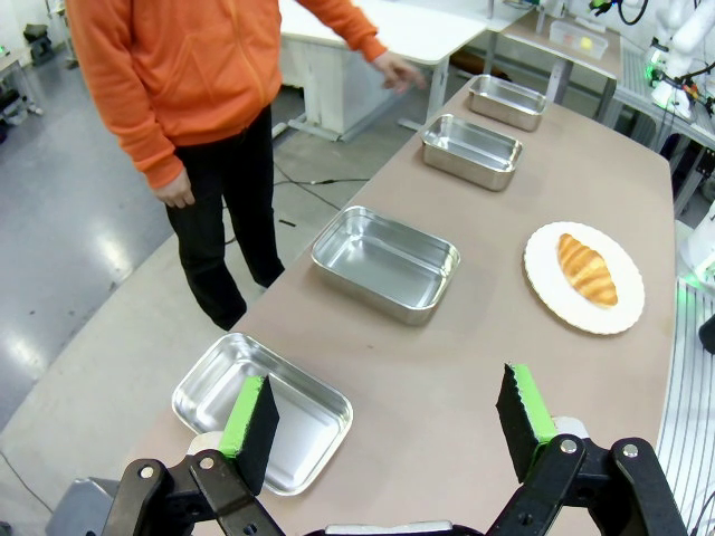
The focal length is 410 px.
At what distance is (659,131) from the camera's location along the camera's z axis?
141.0 centimetres

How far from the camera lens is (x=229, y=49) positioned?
649 mm

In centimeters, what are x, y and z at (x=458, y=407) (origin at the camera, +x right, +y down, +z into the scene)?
(12.3, 16.2, 46.4)

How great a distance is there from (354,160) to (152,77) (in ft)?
5.250

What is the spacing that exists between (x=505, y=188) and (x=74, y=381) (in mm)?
1682

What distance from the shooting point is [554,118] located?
896mm

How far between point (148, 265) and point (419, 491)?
5.512 ft

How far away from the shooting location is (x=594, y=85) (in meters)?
2.707

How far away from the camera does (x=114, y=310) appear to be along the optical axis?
5.073ft

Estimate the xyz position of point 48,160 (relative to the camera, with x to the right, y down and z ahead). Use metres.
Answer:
(-2.213, -0.816, 2.220)

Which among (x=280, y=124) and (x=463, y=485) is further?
(x=280, y=124)

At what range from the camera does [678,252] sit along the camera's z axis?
814 millimetres

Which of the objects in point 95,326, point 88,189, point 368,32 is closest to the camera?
point 368,32

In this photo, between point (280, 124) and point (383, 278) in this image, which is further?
point (280, 124)

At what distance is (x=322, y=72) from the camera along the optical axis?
1.962 metres

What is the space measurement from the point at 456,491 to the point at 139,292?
162.6cm

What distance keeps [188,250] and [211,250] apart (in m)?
0.067

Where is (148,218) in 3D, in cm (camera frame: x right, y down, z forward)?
(-106.9, -28.5, 186.9)

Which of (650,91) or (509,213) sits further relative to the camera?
(650,91)

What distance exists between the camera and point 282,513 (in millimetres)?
383

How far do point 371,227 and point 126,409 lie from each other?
127.9cm

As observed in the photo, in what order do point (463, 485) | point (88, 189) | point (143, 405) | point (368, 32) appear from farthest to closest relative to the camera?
point (88, 189), point (143, 405), point (368, 32), point (463, 485)

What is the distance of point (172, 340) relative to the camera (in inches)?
58.46
